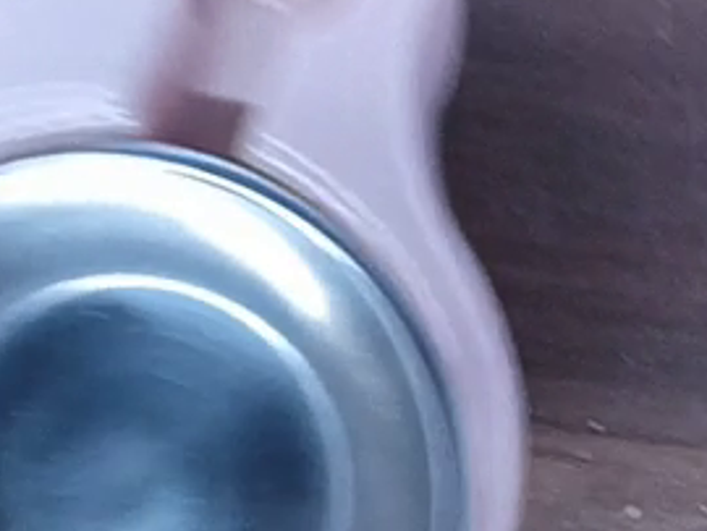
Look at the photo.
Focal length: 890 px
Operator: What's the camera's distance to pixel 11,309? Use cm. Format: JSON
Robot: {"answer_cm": 15.1}
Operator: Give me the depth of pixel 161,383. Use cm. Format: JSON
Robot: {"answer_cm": 15.8}
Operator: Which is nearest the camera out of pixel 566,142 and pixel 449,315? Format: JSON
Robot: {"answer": "pixel 449,315"}
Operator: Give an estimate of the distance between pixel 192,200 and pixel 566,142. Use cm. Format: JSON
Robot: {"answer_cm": 9.6}
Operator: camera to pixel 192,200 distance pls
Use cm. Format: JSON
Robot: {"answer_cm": 13.8}
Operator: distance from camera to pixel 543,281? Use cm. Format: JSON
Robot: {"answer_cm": 19.4}
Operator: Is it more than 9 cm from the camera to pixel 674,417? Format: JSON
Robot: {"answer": true}
